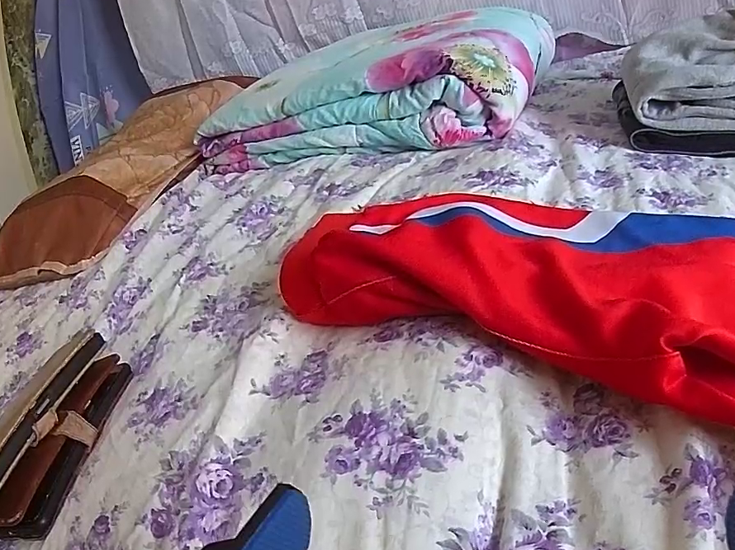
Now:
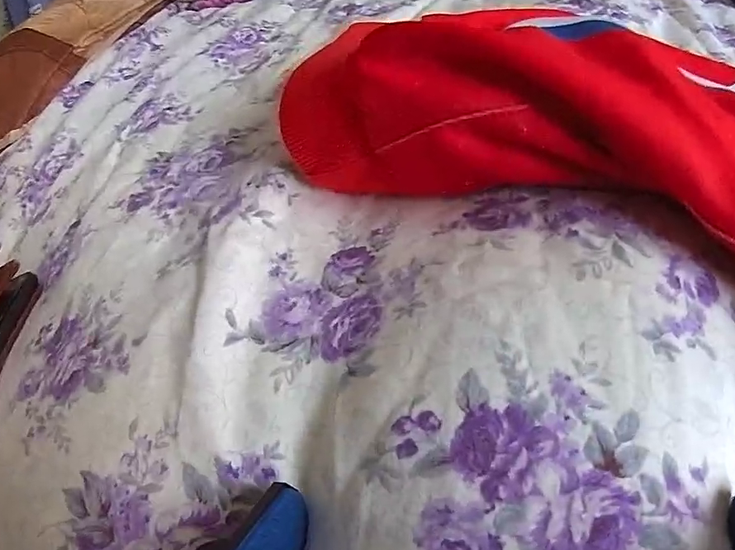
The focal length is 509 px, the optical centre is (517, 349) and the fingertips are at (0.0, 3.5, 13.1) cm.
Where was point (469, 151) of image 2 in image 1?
[370, 302]
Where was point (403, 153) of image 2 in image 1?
[339, 304]
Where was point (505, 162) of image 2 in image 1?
[389, 306]
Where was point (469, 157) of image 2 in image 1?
[371, 304]
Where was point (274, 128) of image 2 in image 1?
[278, 287]
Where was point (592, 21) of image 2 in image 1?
[469, 201]
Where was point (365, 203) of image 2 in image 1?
[327, 330]
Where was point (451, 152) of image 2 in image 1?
[362, 303]
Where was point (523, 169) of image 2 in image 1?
[398, 309]
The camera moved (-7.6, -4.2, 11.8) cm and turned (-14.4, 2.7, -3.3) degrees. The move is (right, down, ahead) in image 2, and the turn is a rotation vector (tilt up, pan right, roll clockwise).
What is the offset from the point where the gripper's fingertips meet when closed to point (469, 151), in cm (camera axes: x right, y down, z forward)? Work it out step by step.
In image 1: (370, 302)
Lens distortion: small
Corrected for the turn = (370, 302) rotated by (14.4, -2.7, 3.3) degrees = (341, 155)
Disparity in x = 341 − 469 = -128 px
Pixels from centre = 341 − 517 = -176 px
Depth = (focal length × move right − pixels from centre × move ahead) / disparity = (509 × (-7.6) − (-176) × 11.8) / (-128) = (-3868.4 − (-2076.8)) / (-128) = -1791.6 / (-128) = 14.0 cm
Right of the camera ≈ -1.4 cm
Down from the camera ≈ -5.8 cm
Offset = (right, down, depth) − fingertips = (-1.4, -5.8, 14.0) − (0.0, 3.5, 13.1) = (-1.4, -9.3, 0.9) cm
Is that point where the fingertips would close? no
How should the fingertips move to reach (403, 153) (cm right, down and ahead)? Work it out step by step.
In image 1: (339, 304)
Lens distortion: too large to triangulate
Depth by eye ≈ 13.9 cm
Right of the camera ≈ -3.3 cm
Down from the camera ≈ -5.7 cm
Offset = (right, down, depth) − fingertips = (-3.3, -5.7, 13.9) − (0.0, 3.5, 13.1) = (-3.3, -9.2, 0.8) cm
Is that point where the fingertips would close? no
